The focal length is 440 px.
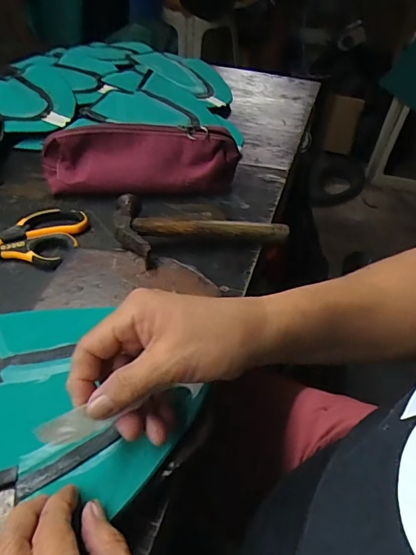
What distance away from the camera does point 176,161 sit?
51.9cm

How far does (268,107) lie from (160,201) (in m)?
0.311

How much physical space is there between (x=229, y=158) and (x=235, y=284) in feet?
0.585

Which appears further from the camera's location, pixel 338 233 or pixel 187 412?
pixel 338 233

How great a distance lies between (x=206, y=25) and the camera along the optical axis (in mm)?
1724

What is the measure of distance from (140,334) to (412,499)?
16.3 cm

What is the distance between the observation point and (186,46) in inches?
75.95

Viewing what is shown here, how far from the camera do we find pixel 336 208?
172.3cm

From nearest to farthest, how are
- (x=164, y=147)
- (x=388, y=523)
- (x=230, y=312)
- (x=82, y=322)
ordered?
1. (x=388, y=523)
2. (x=230, y=312)
3. (x=82, y=322)
4. (x=164, y=147)

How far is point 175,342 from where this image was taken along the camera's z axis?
10.03 inches

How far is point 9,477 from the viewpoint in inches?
11.05

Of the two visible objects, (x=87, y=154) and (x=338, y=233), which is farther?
(x=338, y=233)

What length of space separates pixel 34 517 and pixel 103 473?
0.051 metres

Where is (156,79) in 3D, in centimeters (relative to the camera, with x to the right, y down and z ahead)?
(-8.2, -31.4, 69.6)

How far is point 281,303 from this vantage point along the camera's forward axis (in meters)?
0.280

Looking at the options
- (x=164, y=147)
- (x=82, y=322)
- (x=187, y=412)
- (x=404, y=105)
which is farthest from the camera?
(x=404, y=105)

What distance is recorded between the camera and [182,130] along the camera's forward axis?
1.692 feet

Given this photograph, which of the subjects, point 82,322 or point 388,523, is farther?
point 82,322

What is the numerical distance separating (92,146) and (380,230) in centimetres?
143.7

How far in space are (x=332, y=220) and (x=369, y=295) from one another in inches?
57.32

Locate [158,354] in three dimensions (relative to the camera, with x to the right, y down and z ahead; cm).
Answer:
(-2.9, 4.5, 25.6)

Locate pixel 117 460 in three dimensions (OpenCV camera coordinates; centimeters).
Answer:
(-6.0, 12.1, 29.0)

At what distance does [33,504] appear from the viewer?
25.1cm
